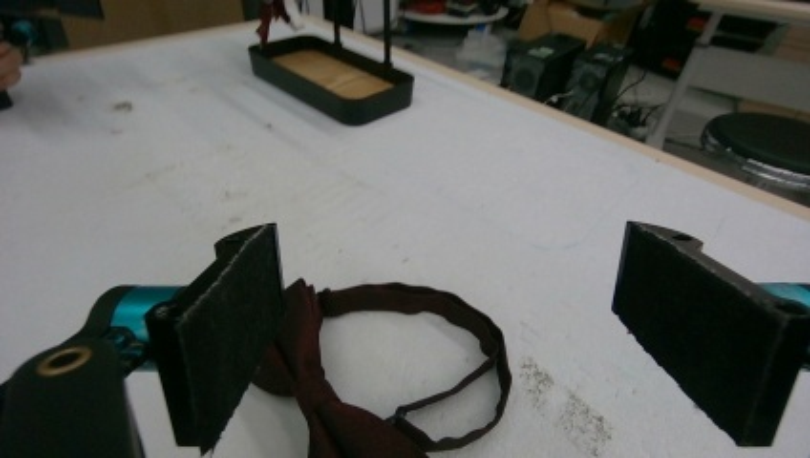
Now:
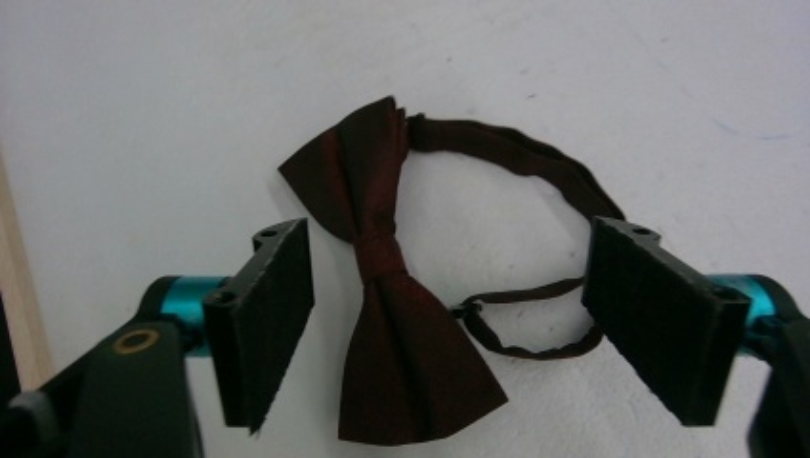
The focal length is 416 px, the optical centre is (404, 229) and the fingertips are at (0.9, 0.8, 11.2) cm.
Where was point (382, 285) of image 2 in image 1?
[321, 412]
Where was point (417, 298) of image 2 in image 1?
[350, 411]
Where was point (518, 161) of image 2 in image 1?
[407, 304]
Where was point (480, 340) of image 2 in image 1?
[413, 440]
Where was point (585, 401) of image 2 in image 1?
out of view
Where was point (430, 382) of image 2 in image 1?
out of view
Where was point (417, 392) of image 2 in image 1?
out of view
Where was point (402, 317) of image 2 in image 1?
[342, 429]
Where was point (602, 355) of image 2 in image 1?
[516, 430]
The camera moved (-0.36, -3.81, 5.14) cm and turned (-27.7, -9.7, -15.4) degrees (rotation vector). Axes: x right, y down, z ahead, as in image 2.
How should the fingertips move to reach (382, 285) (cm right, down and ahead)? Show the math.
In image 1: (321, 412)
Lens distortion: small
Without the rotation = (321, 412) rotated by (27.7, 9.7, 15.4) degrees = (381, 184)
Disparity in y = 184 - 285 = -101 px
Pixels from centre = 184 - 229 = -45 px
Depth = (focal length × move down - pixels from centre × move ahead) / disparity = (416 × (-3.81) - (-45) × 5.14) / (-101) = (-1584.96 - (-231.3)) / (-101) = -1353.66 / (-101) = 13.4 cm
Right of the camera = (x - centre x) × depth / focal length = (382 - 404) × 13.4 / 416 = -0.7 cm
Down from the camera = (y - centre y) × depth / focal length = (285 - 229) × 13.4 / 416 = 1.8 cm
Offset = (right, down, depth) - fingertips = (-0.7, 1.8, 13.4) - (0.9, 0.8, 11.2) = (-1.6, 1.0, 2.2) cm
Between the fingers? no
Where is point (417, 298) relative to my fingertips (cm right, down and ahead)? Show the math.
In image 1: (350, 411)
Lens distortion: small
Without the rotation = (350, 411) rotated by (27.7, 9.7, 15.4) degrees = (406, 191)
Disparity in y = 191 - 298 = -107 px
Pixels from centre = 191 - 229 = -38 px
Depth = (focal length × move down - pixels from centre × move ahead) / disparity = (416 × (-3.81) - (-38) × 5.14) / (-107) = (-1584.96 - (-195.32)) / (-107) = -1389.64 / (-107) = 13.0 cm
Right of the camera = (x - centre x) × depth / focal length = (417 - 404) × 13.0 / 416 = 0.4 cm
Down from the camera = (y - centre y) × depth / focal length = (298 - 229) × 13.0 / 416 = 2.2 cm
Offset = (right, down, depth) - fingertips = (0.4, 2.2, 13.0) - (0.9, 0.8, 11.2) = (-0.5, 1.4, 1.8) cm
Between the fingers? maybe
